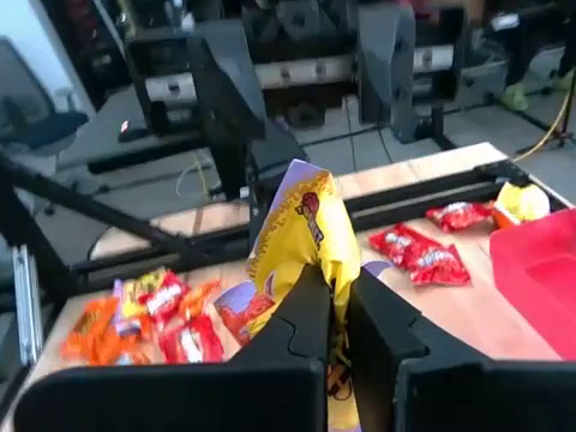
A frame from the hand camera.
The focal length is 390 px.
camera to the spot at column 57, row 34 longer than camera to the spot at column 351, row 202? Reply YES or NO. YES
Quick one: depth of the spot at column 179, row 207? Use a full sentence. Along the camera's viewing axis, the spot at column 179, row 207 is 253.3 centimetres out.
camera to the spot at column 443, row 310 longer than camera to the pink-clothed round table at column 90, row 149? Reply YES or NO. This image doesn't seem to have a pink-clothed round table in it.
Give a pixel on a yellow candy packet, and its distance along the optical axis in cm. column 304, row 234, 11.0 centimetres
